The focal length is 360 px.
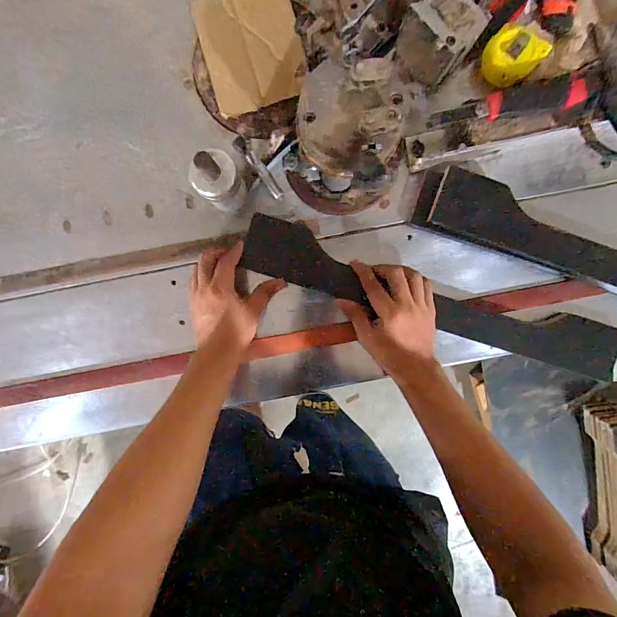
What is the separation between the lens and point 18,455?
1.369m

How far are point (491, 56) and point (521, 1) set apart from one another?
0.101 metres

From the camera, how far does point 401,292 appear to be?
0.474m

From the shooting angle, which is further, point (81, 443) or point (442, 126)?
point (81, 443)

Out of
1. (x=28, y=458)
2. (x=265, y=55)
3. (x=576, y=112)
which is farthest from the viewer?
(x=28, y=458)

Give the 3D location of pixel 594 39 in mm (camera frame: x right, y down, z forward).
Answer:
(386, -364, 491)

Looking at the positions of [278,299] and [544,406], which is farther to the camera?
[544,406]

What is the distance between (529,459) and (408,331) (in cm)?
118.2

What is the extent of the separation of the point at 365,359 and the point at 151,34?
1.826 ft

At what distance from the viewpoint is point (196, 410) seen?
0.431 metres

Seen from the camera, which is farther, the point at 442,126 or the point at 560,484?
the point at 560,484

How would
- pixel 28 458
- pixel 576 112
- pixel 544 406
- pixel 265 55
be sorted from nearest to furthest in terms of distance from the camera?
pixel 576 112 < pixel 265 55 < pixel 544 406 < pixel 28 458

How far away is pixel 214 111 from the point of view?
50.9 cm

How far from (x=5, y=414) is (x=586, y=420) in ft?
5.417

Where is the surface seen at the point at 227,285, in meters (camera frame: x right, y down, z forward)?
(-0.106, -0.029, 0.475)

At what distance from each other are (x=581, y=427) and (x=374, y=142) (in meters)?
1.440

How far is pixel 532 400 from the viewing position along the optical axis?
4.109 ft

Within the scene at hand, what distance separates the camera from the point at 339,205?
51.8cm

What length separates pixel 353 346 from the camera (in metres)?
0.544

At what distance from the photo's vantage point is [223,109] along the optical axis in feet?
1.653

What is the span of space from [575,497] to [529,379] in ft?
1.574

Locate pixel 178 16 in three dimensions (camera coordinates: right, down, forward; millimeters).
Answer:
(-182, -407, 507)

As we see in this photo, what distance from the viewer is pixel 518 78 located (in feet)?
1.553
